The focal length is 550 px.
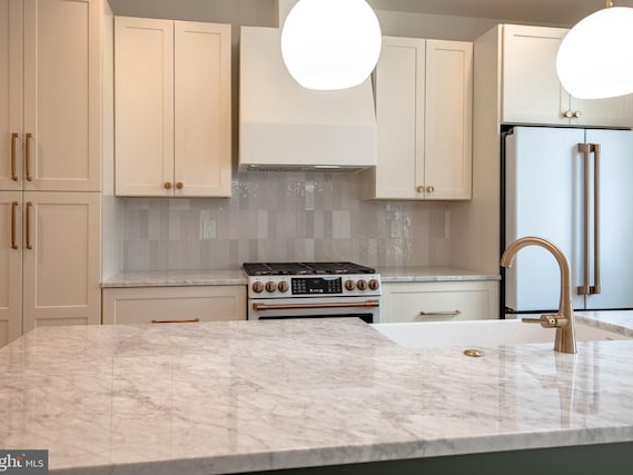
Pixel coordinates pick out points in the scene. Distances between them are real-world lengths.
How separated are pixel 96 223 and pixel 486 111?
240 cm

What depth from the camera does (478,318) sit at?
130 inches

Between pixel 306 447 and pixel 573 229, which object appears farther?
pixel 573 229

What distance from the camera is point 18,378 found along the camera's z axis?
43.9 inches

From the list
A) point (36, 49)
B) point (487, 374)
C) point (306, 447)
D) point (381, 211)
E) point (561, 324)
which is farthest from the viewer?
point (381, 211)

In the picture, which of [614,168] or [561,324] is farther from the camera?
[614,168]

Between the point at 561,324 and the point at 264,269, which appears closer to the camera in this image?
the point at 561,324

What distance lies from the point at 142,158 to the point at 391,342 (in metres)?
2.29

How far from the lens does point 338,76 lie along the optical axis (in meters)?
1.46

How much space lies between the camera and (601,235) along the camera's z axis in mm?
3198

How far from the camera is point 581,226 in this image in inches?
124

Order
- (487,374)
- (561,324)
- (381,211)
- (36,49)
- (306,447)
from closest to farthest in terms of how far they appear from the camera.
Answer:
(306,447) < (487,374) < (561,324) < (36,49) < (381,211)

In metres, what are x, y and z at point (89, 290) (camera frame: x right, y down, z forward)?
(-1.20, 0.28, 2.91)

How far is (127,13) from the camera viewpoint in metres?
3.52

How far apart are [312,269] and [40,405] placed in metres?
2.32

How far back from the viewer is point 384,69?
3.50 meters

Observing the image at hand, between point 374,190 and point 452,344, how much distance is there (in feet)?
6.10

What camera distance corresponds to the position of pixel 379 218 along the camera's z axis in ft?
12.9

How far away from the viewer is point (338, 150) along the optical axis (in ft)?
10.8

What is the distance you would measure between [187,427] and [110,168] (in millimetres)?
2566

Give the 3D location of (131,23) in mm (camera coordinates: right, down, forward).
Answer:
(-1080, -1250, 3213)

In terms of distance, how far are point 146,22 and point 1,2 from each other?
73 cm

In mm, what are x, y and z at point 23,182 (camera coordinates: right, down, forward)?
(-1511, -282, 2846)
